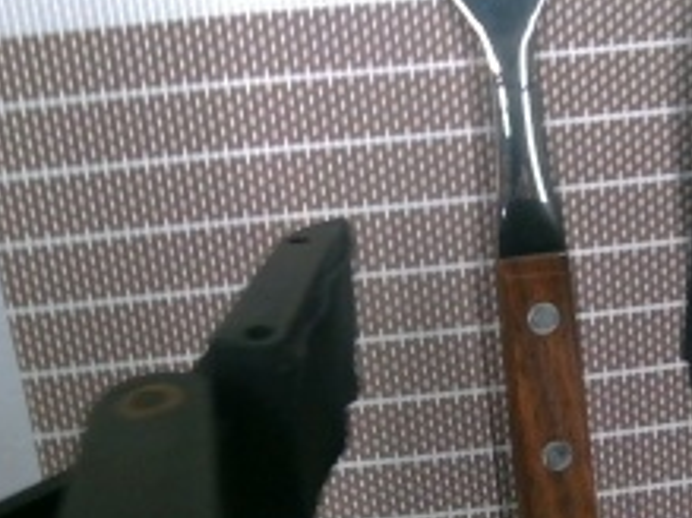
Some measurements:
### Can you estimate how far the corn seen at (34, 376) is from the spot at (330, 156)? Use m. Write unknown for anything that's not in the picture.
unknown

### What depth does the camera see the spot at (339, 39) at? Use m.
0.127

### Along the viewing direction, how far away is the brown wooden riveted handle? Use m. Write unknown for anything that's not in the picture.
0.126

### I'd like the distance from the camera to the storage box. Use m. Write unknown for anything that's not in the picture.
unknown

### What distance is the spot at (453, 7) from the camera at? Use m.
0.124

